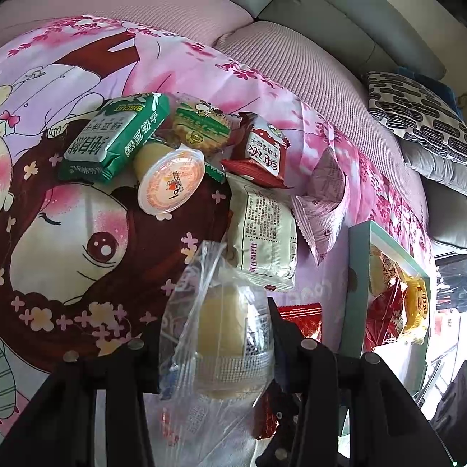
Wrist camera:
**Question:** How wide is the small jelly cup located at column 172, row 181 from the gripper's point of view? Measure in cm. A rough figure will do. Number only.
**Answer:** 5

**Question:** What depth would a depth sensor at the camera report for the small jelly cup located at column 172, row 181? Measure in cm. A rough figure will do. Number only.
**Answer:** 12

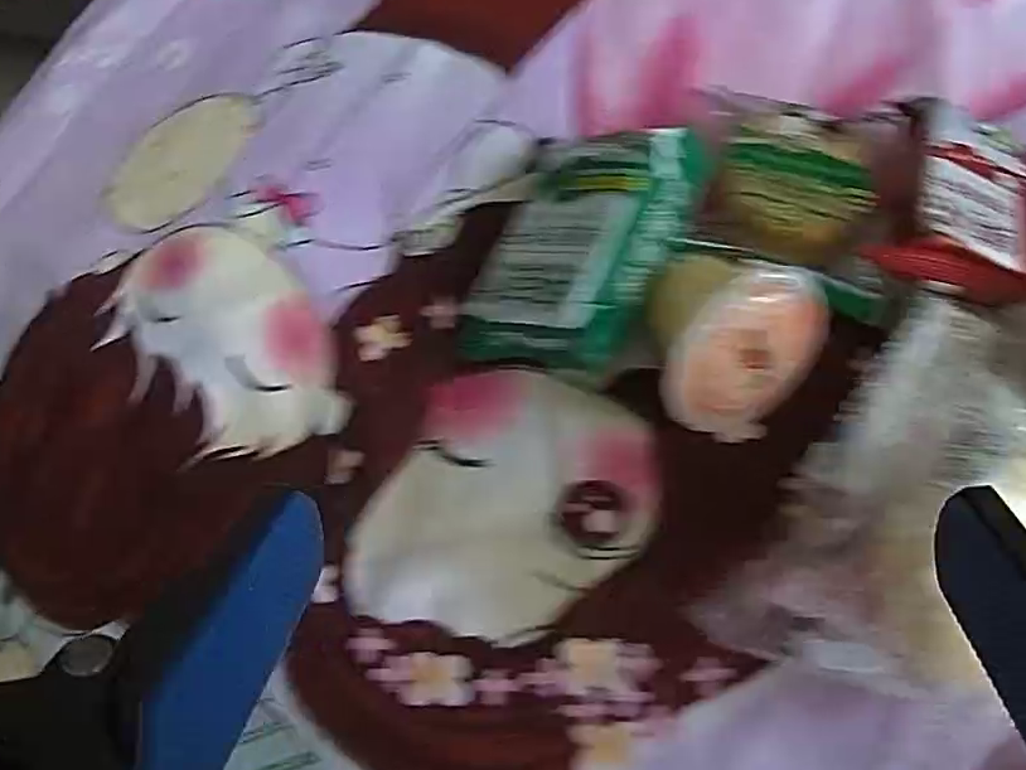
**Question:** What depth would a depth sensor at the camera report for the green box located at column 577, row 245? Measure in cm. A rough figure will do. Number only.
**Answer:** 20

